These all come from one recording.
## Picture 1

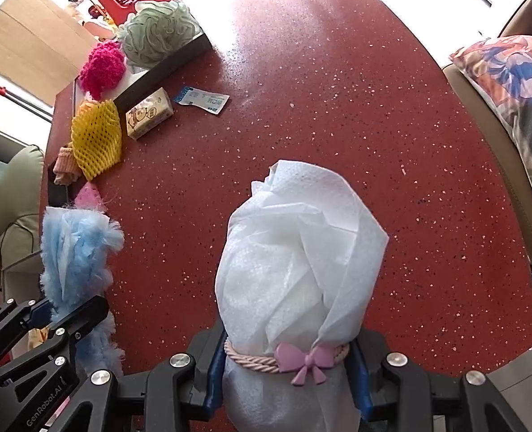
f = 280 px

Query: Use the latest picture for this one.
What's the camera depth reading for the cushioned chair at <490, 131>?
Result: roughly 34.8 centimeters
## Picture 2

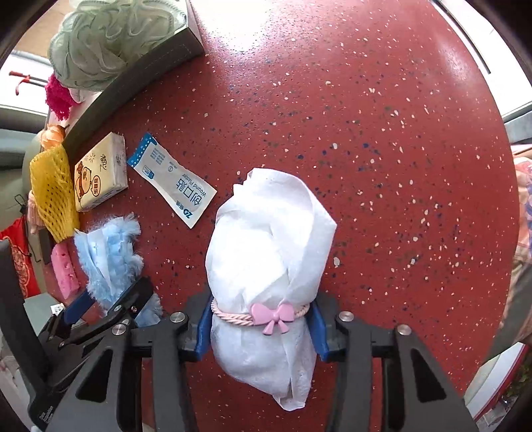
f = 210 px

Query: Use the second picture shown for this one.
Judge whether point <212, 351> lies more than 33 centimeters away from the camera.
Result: no
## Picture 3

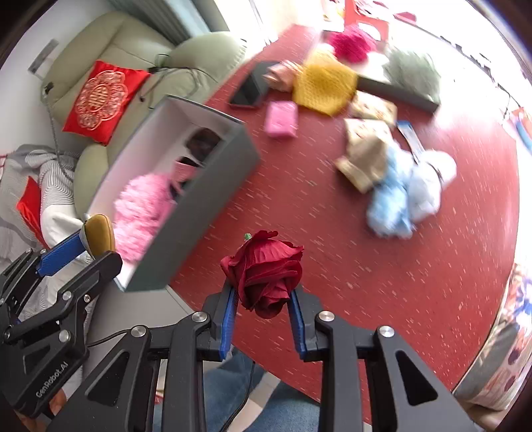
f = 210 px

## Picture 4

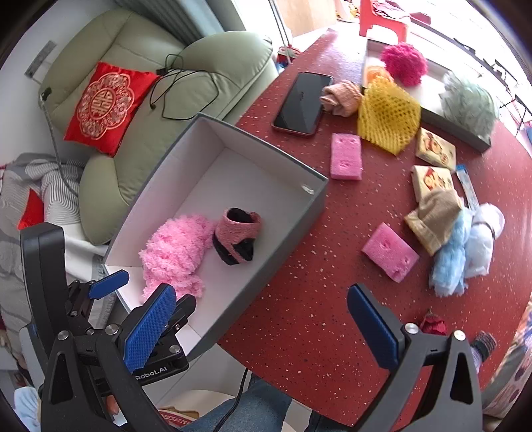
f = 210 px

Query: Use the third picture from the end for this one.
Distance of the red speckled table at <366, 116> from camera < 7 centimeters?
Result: no
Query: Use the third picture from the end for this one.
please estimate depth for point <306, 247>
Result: roughly 8.1 centimeters
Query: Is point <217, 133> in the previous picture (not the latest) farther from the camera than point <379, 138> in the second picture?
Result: yes
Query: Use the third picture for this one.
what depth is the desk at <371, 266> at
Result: roughly 25.0 centimeters
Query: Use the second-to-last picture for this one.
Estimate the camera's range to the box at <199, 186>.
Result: roughly 24.8 centimeters
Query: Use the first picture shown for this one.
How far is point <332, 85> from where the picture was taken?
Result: roughly 32.1 centimeters
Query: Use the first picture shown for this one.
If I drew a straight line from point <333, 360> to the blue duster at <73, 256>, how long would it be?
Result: roughly 16.5 centimeters
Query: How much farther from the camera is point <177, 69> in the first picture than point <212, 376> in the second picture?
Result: 25.5 centimeters
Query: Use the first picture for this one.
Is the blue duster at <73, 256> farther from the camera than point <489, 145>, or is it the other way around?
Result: point <489, 145>
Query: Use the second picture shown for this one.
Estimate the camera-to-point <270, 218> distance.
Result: roughly 9.0 centimeters
